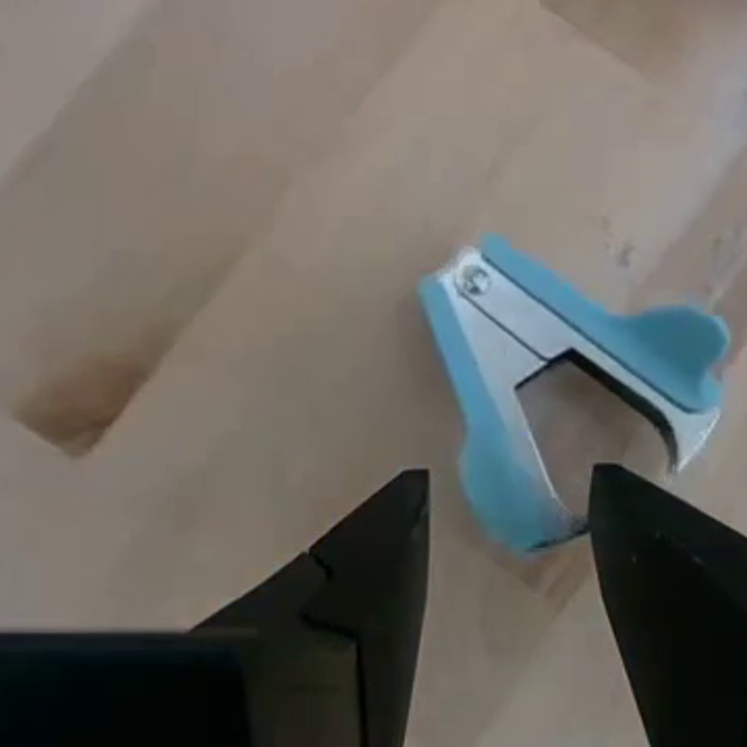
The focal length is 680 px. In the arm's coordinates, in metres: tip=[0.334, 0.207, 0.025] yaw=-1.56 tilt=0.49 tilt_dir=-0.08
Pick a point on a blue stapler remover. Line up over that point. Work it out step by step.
Blue stapler remover: pixel (503, 469)
Going straight down, the gripper lands at: (507, 493)
Offset right in the picture ≈ -0.001 m
Offset up in the picture ≈ 0.003 m
Picture right, in the arm's axes = (cos(yaw), sin(yaw)) = (cos(-1.56), sin(-1.56)) = (0.011, -1.000)
Picture up, in the arm's axes = (-sin(yaw), cos(yaw)) = (1.000, 0.011)
Move = offset right · picture right + offset up · picture up = -0.001 · (0.011, -1.000) + 0.003 · (1.000, 0.011) = (0.003, 0.001) m
Target = tip + move = (0.334, 0.207) + (0.003, 0.001) = (0.337, 0.208) m
Length of the move = √(0.003² + 0.001²) = 0.003 m
Already lined up (within 0.02 m)? 0.003 < 0.02, so yes
